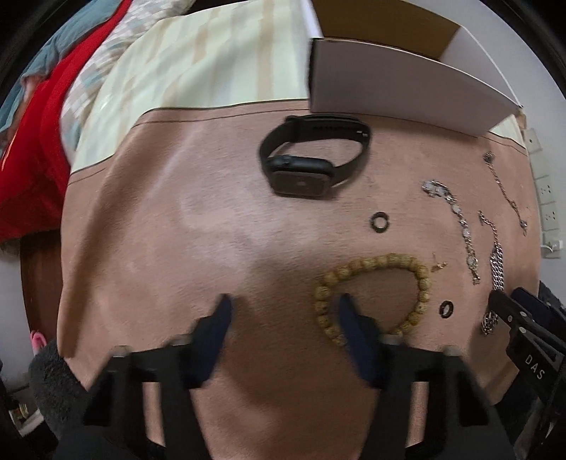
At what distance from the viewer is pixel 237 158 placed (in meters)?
0.14

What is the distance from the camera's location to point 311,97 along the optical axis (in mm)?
126

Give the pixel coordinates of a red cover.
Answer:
(32, 134)

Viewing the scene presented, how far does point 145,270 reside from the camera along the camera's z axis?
0.454 feet

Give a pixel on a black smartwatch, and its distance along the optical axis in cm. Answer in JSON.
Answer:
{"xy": [311, 159], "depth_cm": 10.9}

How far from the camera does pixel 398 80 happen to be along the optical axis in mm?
96

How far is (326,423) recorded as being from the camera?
124 mm

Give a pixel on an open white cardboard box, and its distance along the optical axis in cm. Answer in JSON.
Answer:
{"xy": [407, 85], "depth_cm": 9.8}

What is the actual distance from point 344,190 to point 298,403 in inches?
6.14

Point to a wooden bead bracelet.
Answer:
[374, 265]

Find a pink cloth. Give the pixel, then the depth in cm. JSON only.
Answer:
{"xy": [159, 230], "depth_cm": 14.0}

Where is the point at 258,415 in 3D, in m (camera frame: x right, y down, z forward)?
(-0.021, 0.136, 0.127)

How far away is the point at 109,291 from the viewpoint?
138 mm

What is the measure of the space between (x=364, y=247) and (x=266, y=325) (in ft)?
0.27

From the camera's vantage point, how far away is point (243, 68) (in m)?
0.14

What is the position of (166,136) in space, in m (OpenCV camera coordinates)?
(-0.091, -0.081, 0.136)

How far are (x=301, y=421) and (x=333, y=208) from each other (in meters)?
0.16

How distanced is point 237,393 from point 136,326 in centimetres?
9.6

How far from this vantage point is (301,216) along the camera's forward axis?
137 mm
